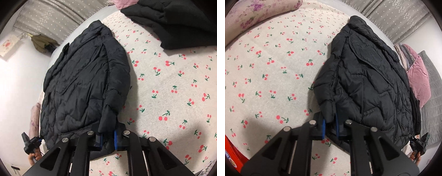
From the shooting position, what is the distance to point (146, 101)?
10.9 centimetres

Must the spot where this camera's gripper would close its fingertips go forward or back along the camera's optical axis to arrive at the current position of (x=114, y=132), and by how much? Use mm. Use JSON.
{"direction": "back", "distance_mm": 42}

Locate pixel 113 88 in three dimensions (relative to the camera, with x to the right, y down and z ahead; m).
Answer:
(0.006, -0.008, 0.110)

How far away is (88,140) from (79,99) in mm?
108

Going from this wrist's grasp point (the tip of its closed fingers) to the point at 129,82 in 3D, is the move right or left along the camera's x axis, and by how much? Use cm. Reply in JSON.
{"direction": "right", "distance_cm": 3.0}

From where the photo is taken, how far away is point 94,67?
7.30 inches

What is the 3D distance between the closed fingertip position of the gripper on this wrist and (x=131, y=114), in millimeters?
35

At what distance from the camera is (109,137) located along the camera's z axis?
0.316 feet

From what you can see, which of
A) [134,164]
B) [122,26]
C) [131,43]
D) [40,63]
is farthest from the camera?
[40,63]

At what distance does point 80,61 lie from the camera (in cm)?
23.9

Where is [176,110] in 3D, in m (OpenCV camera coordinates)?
(0.085, 0.020, 0.078)

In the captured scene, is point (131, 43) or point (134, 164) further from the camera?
point (131, 43)

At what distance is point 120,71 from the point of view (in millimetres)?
124

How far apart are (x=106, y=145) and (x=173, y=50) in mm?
189

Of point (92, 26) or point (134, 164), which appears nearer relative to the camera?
point (134, 164)

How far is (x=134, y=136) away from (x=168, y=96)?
0.228 feet

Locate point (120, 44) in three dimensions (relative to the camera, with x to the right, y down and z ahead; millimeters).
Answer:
(26, -115, 166)

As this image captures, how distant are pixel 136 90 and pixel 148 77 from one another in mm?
29

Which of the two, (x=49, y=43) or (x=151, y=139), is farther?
(x=49, y=43)

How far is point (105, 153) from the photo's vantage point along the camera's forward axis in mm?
106

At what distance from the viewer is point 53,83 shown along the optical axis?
14.20 inches

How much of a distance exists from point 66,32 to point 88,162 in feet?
8.890

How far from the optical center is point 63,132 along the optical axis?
177 mm

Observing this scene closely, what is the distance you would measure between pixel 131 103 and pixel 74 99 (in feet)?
0.417

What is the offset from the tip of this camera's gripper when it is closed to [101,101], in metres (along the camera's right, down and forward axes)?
(-0.014, -0.025, 0.011)

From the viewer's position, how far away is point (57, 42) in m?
1.805

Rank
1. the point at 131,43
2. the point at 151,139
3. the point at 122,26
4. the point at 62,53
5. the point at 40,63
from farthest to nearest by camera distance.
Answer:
1. the point at 40,63
2. the point at 62,53
3. the point at 122,26
4. the point at 131,43
5. the point at 151,139
